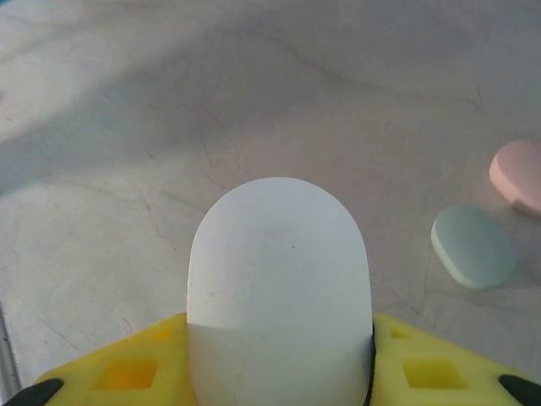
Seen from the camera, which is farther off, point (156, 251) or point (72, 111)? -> point (72, 111)
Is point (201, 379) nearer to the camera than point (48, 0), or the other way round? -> point (201, 379)
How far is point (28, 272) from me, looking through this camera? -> approx. 13.0 inches
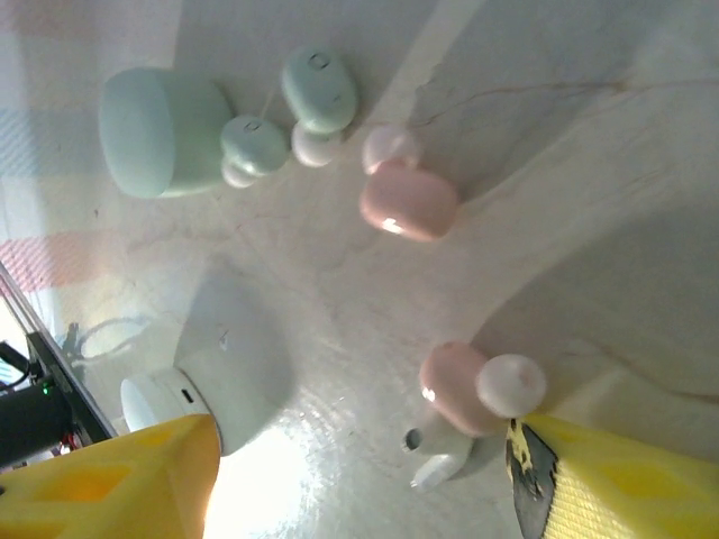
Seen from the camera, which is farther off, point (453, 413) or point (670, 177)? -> point (453, 413)
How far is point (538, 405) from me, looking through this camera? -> approx. 3.7 inches
